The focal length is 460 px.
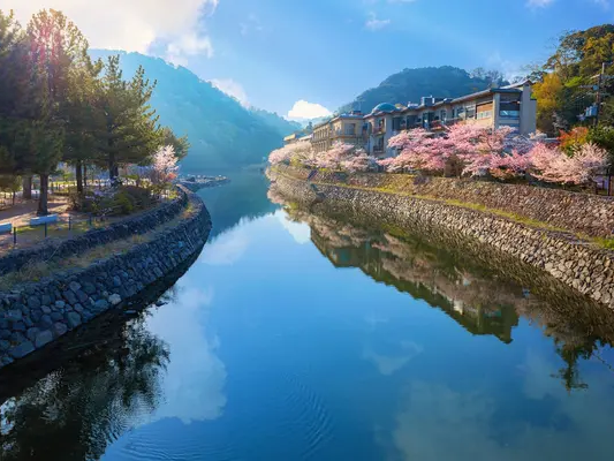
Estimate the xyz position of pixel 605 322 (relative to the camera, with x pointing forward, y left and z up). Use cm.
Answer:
(1564, -1002, -308)

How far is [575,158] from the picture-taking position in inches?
1017

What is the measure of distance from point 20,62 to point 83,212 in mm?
10578

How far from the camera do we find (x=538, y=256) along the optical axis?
871 inches

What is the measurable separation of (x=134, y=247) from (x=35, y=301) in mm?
7131

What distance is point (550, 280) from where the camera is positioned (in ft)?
65.9

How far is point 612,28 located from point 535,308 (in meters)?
60.1

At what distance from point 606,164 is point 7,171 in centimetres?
2850

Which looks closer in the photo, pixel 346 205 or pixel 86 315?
pixel 86 315

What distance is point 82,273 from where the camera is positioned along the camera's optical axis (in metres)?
15.8

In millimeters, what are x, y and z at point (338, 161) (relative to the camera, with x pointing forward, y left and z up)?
(64217, -4345, 9623)

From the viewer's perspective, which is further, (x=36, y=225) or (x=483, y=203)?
(x=483, y=203)

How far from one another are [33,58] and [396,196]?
103ft

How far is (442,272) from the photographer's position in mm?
23273

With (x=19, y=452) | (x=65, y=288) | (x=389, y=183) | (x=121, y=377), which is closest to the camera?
(x=19, y=452)

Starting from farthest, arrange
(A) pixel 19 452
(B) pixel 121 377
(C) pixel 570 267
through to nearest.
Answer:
(C) pixel 570 267 → (B) pixel 121 377 → (A) pixel 19 452

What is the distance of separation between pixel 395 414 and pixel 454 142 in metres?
32.3

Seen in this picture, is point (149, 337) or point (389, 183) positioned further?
point (389, 183)

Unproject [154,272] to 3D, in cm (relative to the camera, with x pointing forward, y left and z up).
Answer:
(2113, 711, -196)

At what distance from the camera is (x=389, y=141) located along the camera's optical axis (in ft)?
173

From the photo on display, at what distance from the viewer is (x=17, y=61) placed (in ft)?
50.9

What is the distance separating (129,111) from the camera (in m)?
28.9

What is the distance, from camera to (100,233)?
19.7 meters
